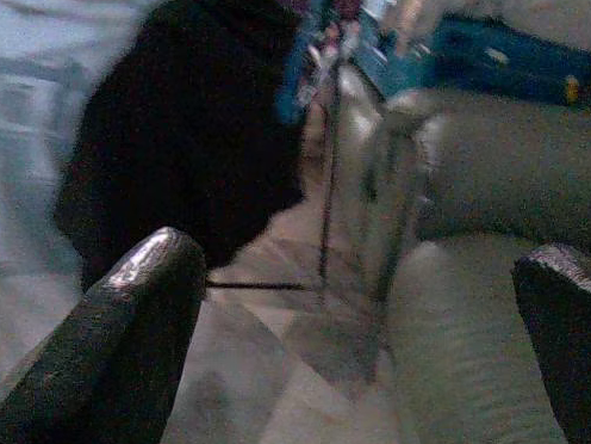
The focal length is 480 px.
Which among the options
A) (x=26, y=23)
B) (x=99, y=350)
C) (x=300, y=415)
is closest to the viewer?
(x=99, y=350)

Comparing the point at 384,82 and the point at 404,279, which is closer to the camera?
the point at 404,279

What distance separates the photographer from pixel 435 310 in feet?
2.095

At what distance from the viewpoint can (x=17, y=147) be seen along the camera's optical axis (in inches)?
20.39

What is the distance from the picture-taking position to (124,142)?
1.496 ft

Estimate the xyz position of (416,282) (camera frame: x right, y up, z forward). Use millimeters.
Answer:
(183, -91, 713)

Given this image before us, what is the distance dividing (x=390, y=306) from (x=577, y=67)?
0.691 meters

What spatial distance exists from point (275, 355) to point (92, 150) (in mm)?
685

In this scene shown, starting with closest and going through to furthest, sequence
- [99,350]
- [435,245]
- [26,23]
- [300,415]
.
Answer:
[99,350] < [26,23] < [435,245] < [300,415]

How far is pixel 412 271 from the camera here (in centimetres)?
73.9

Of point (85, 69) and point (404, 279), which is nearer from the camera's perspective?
point (85, 69)

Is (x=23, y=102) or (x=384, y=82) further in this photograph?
(x=384, y=82)

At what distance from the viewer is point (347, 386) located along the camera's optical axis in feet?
3.194

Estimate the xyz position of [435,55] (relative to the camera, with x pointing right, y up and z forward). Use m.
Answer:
(0.287, 0.339, 0.972)

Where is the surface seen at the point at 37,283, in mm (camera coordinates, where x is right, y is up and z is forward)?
(-302, -73, 577)

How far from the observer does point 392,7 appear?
104.3 cm

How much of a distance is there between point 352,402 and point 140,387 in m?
0.941

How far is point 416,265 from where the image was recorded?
738 millimetres

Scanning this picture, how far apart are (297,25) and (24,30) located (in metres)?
0.298

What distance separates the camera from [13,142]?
0.514 meters

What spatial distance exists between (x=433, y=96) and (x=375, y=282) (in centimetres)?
42.6

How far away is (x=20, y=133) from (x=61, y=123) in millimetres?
43

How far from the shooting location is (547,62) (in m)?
0.996
